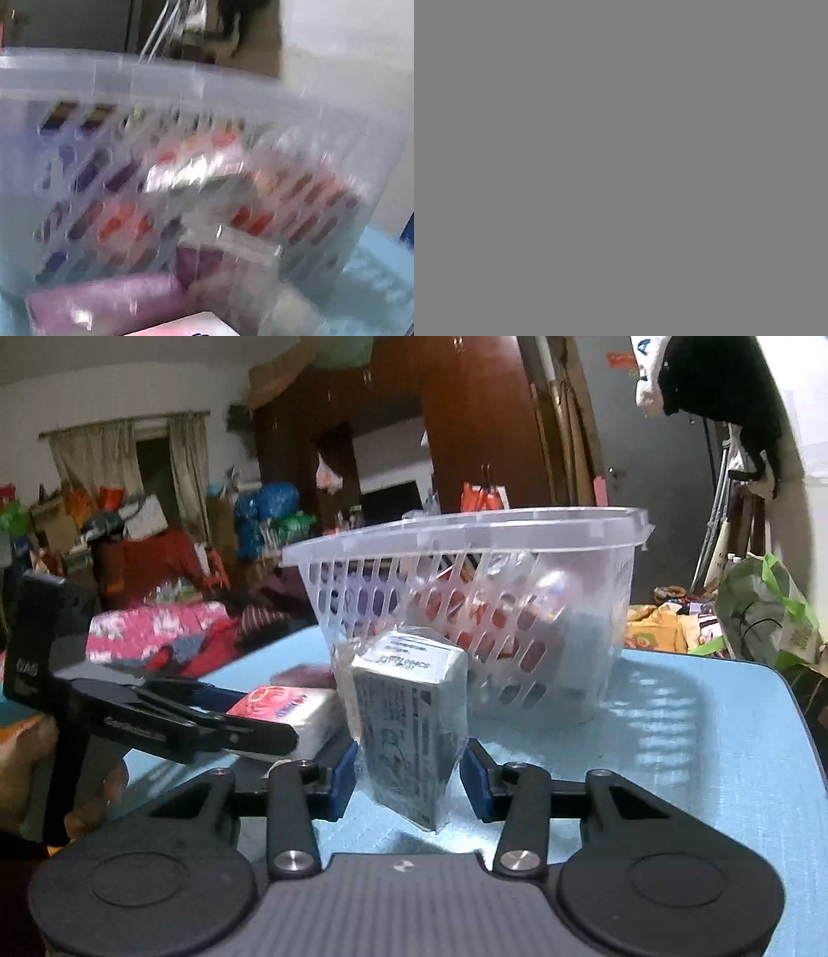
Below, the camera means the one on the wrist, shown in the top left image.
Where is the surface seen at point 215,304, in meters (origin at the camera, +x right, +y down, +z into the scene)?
(0.004, 0.057, 0.176)

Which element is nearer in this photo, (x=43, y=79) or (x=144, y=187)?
(x=43, y=79)

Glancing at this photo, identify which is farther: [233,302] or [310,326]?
[310,326]

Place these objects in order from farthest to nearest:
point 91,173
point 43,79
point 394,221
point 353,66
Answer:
1. point 353,66
2. point 394,221
3. point 91,173
4. point 43,79

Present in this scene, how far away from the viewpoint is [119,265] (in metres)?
0.226

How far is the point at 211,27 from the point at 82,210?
1285mm

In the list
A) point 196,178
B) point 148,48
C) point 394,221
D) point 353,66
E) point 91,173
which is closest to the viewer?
point 91,173

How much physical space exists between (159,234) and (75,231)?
4.5cm

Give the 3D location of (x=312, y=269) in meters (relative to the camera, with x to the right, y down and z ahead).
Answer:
(0.073, 0.066, 0.282)

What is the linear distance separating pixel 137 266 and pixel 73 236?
0.040 meters

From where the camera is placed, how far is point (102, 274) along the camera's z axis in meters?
0.224

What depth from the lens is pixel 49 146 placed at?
7.44 inches

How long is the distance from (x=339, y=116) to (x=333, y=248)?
0.333ft

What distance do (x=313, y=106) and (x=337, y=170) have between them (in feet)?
0.176

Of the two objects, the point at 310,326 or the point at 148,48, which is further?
the point at 148,48

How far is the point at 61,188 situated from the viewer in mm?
199

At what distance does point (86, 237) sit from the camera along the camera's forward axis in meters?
0.213

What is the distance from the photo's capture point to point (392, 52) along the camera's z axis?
918 millimetres

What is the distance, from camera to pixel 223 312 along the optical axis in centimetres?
17.6

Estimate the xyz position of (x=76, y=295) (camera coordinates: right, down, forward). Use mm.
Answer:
(-54, 51, 165)

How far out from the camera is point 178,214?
8.94 inches

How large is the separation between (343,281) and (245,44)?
4.104ft

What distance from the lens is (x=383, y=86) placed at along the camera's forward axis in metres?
0.945
